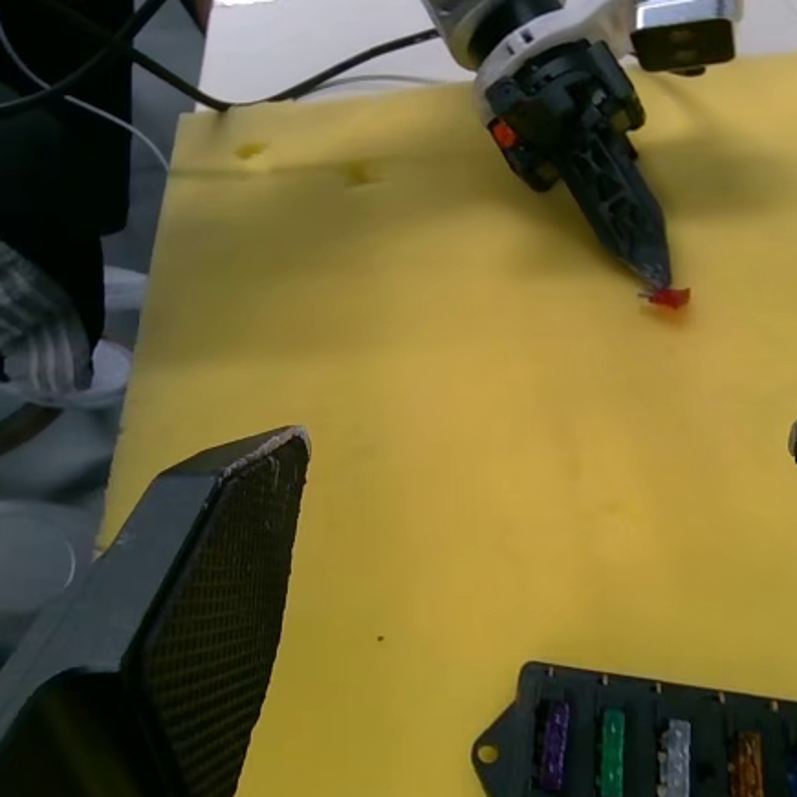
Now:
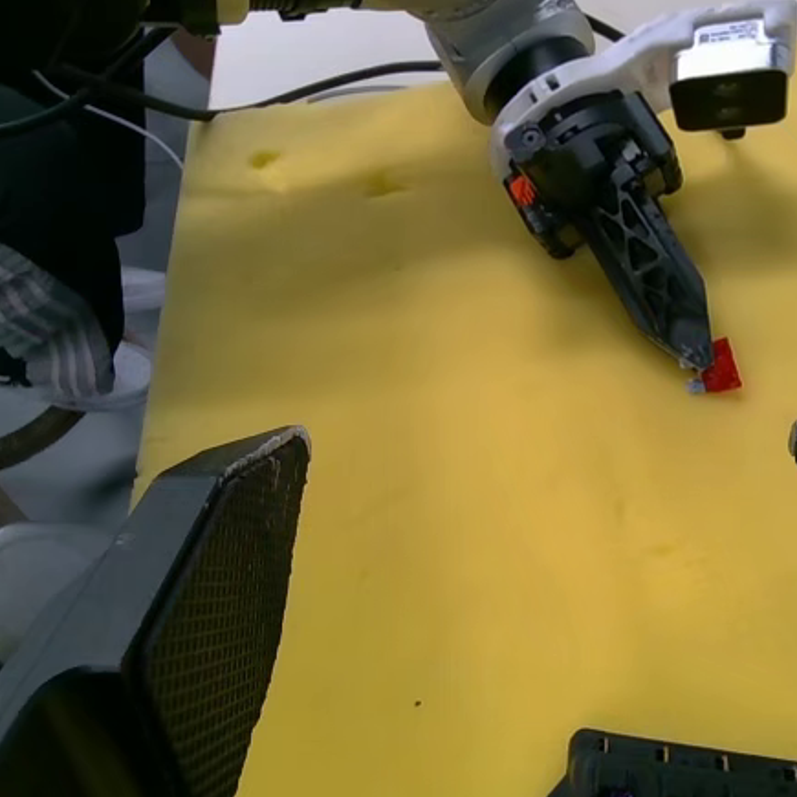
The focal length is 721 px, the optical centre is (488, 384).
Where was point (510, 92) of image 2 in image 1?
moved
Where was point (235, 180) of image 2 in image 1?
[221, 165]
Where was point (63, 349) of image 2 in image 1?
[42, 343]
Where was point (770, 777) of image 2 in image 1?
[697, 700]
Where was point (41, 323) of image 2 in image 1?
[22, 314]
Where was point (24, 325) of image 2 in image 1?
[5, 315]
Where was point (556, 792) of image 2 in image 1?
[504, 716]
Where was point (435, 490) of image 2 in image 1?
[401, 450]
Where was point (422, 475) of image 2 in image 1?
[389, 437]
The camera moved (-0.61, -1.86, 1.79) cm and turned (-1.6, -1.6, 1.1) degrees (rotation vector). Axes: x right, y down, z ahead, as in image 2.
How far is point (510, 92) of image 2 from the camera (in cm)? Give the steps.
Match in image 1: it moved, so can't triangulate
Depth by eye ≈ 30.0 cm
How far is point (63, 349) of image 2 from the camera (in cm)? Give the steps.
Match in image 1: (42, 343)
Lens distortion: small
Corrected for the turn = (42, 343) rotated by (1.6, 1.6, -1.1) degrees = (68, 332)
Parallax in y = 332 - 349 = -17 px
Pixels from centre = 332 - 384 = -52 px
Depth = (focal length · move down - pixels from centre · move ahead) / parallax = (721 · (-1.86) - (-52) · 1.79) / (-17) = (-1341.06 - (-93.08)) / (-17) = -1247.98 / (-17) = 73.4 cm
